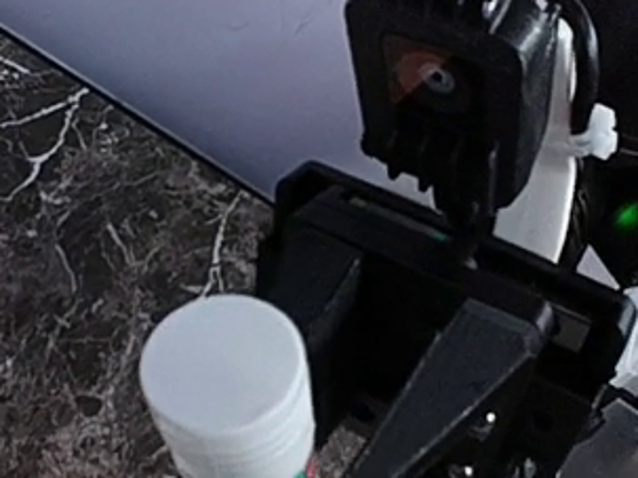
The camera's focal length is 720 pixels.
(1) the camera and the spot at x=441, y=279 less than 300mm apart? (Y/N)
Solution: Y.
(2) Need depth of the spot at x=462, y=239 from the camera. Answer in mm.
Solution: Somewhere near 175mm.
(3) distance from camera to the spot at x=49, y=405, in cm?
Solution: Roughly 40.5cm from the viewpoint.
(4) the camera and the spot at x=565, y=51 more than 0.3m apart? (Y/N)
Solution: N.
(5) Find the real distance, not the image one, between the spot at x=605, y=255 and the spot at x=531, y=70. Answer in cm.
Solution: 17.8cm or so.
